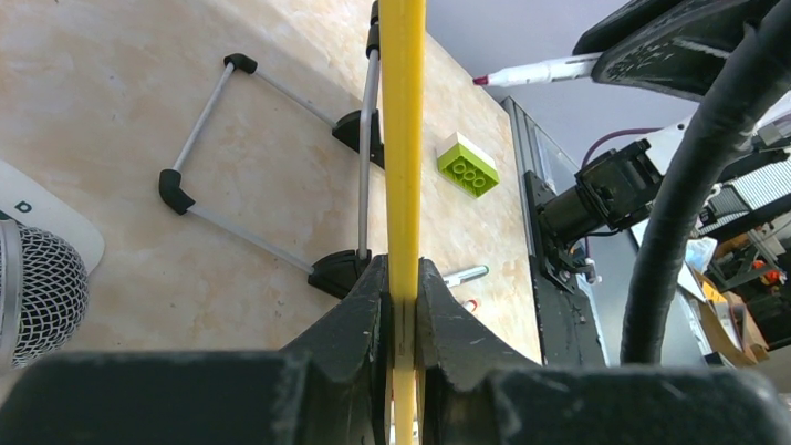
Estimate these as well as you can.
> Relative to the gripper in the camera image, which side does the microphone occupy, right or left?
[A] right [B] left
B
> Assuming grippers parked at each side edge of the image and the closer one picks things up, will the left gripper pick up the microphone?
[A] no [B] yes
B
